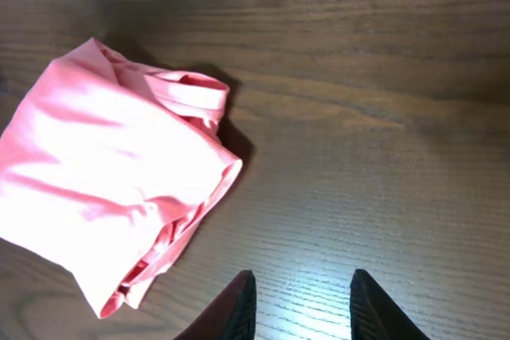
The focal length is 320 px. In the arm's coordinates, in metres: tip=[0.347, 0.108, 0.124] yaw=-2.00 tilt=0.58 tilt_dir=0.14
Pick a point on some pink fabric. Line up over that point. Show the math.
Pink fabric: at (112, 168)
Where the gripper would land: (368, 237)
Error right in the image ≈ -0.193 m
Error up in the image ≈ 0.048 m
Image right, in the arm's axes = (cos(yaw), sin(yaw)) = (cos(-2.00), sin(-2.00)) = (-0.416, -0.909)
Image up, in the arm's axes = (-sin(yaw), cos(yaw)) = (0.909, -0.416)
Move = error right × image right + error up × image up = -0.193 × (-0.416, -0.909) + 0.048 × (0.909, -0.416) = (0.124, 0.155) m
New position = tip + move = (0.347, 0.108) + (0.124, 0.155) = (0.471, 0.263) m
Length of the move = √(0.124² + 0.155²) = 0.198 m
Lined up already (within 0.02 m)? 0.198 ≥ 0.02, so no
